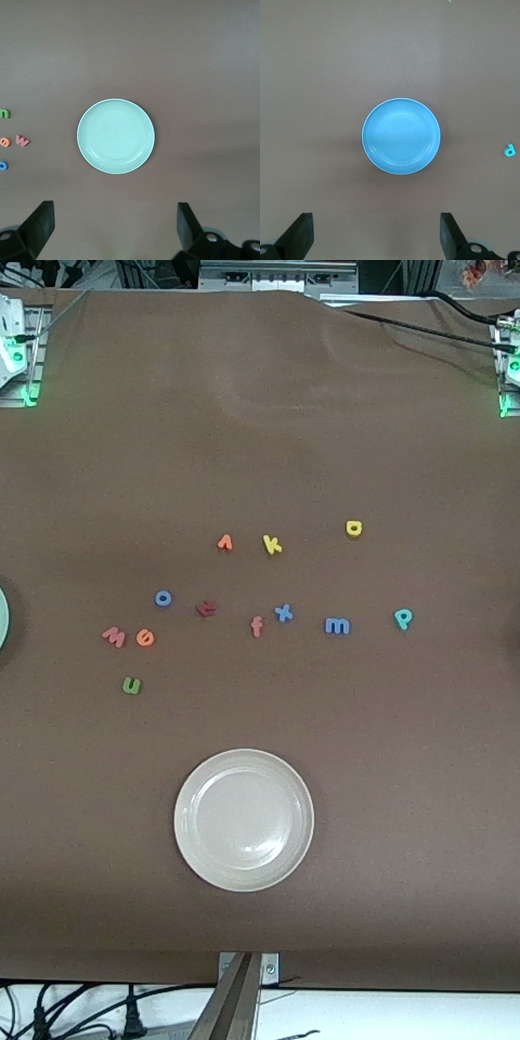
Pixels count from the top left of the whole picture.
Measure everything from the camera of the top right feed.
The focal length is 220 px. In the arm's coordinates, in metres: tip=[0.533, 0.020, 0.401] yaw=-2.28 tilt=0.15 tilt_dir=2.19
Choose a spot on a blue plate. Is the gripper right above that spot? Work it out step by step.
Blue plate: at (400, 136)
Spot straight below the gripper: (392, 124)
Error right in the picture ≈ 0.020 m
Error up in the picture ≈ -0.030 m
Picture right, in the arm's axes = (cos(yaw), sin(yaw)) = (cos(-2.28), sin(-2.28)) = (-0.651, -0.759)
Picture up, in the arm's axes = (-sin(yaw), cos(yaw)) = (0.759, -0.651)
Move = error right × picture right + error up × picture up = 0.020 × (-0.651, -0.759) + (-0.030) × (0.759, -0.651) = (-0.036, 0.004) m
Target = tip + move = (0.533, 0.020) + (-0.036, 0.004) = (0.497, 0.024) m
Length of the move = √((-0.036)² + 0.004²) = 0.036 m
Lined up (within 0.02 m)? 0.036 ≥ 0.02, so no
